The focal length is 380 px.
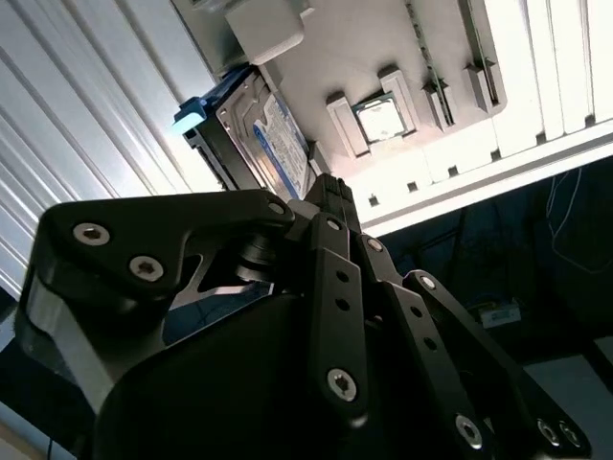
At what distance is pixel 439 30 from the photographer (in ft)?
0.95

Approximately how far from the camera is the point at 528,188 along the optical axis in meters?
1.26

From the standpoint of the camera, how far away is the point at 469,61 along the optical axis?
301 mm

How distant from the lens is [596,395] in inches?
60.95

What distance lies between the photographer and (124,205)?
0.08 metres

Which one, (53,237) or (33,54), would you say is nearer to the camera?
(53,237)

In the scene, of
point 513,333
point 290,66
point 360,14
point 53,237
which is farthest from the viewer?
point 513,333

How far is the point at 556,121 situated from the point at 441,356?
13.22 inches

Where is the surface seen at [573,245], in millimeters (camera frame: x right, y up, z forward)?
(989, -65, 1383)

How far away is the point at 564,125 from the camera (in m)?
0.33

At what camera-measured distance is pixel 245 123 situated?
212mm

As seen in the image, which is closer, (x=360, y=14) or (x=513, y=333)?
(x=360, y=14)

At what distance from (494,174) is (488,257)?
3.844ft

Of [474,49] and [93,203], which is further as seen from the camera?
[474,49]

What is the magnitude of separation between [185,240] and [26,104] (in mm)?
362

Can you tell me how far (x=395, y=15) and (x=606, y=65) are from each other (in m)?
0.18

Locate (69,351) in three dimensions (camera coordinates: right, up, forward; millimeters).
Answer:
(-46, -24, 73)

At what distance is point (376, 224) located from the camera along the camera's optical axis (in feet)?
1.29

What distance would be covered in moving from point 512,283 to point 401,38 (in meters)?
1.43

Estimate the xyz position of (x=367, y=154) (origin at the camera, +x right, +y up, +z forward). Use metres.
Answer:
(0.054, 0.064, 0.333)

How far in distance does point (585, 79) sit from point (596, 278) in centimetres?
149.2

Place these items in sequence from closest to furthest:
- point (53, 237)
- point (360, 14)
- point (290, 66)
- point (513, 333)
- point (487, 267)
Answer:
point (53, 237)
point (360, 14)
point (290, 66)
point (487, 267)
point (513, 333)

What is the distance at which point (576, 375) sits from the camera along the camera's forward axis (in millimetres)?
1623
